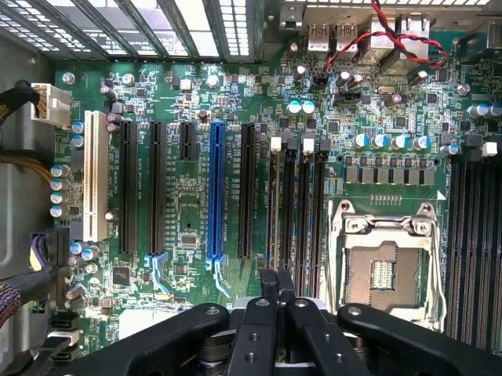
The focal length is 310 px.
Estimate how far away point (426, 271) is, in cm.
21.1
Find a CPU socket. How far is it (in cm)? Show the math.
Location: (383, 270)
Opposite edges: (326, 263), (439, 266)
Size in the image = sqrt((439 - 326)^2 + (266 - 263)^2) = 113 px
Physical size ≈ 7.7 cm
Depth = focal length * physical size / size in the image = 310 * 7.7 / 113 = 21.1 cm
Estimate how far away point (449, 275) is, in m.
0.21
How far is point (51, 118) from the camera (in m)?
0.19
